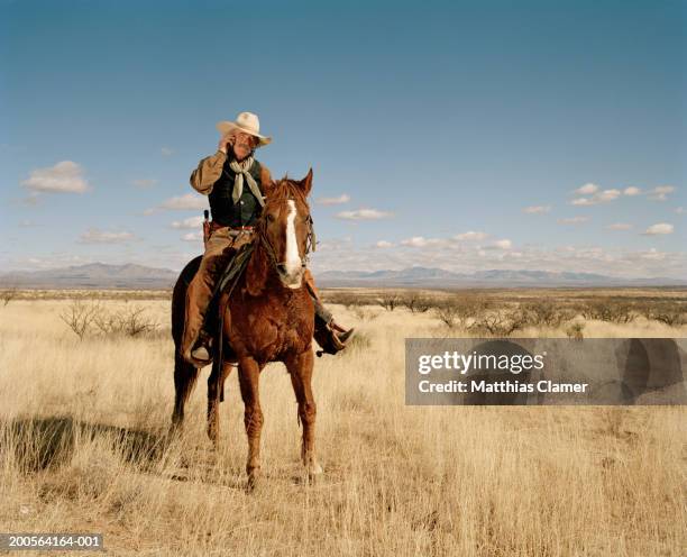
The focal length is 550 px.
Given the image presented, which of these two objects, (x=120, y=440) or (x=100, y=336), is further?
(x=100, y=336)

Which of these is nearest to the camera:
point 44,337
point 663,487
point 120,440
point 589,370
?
point 663,487

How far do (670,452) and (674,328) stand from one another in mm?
22369

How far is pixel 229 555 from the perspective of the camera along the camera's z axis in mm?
3834

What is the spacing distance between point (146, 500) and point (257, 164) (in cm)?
351

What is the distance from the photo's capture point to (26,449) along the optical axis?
5750mm

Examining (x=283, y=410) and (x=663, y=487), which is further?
(x=283, y=410)

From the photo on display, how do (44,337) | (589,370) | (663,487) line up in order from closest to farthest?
1. (663,487)
2. (589,370)
3. (44,337)

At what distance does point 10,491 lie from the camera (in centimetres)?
462

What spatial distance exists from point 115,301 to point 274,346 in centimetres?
5682

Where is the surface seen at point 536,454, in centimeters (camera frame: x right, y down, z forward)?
(230, 210, 658)

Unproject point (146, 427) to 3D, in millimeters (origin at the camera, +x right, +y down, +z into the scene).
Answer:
(-2729, 2060, 7641)

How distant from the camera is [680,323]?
27844mm

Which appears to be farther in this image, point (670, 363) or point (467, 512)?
point (670, 363)

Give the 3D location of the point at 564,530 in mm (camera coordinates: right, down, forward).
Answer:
(1723, 1969, 4309)

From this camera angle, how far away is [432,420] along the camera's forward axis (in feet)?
25.8

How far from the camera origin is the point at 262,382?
33.5ft

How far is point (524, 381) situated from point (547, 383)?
1.45 ft

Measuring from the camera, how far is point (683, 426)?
7875 mm

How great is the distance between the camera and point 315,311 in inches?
229

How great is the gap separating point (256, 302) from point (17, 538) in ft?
8.05

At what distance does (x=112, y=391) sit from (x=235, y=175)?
529cm

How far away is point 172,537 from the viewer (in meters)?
4.17
